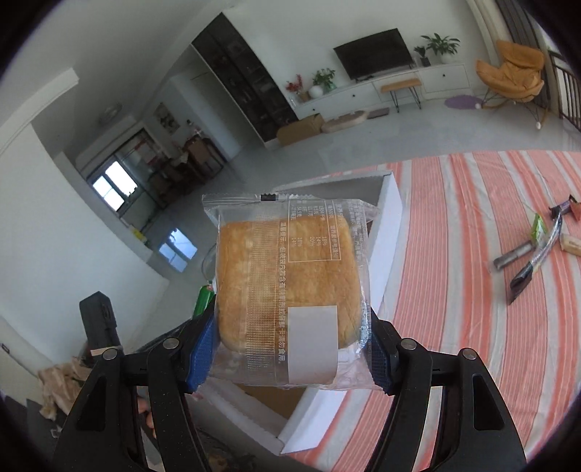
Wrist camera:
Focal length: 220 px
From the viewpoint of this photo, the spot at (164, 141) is 4440 millimeters away.
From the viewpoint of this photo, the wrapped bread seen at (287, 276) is 98 millimeters away.
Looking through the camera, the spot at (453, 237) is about 323 millimeters away.
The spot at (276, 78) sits 2616 millimeters from the camera.
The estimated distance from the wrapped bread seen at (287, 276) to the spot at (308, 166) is 2283 millimeters.
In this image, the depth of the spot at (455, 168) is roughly 418 millimeters.
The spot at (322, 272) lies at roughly 98 millimeters from the camera.
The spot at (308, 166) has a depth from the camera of 2230 millimeters.
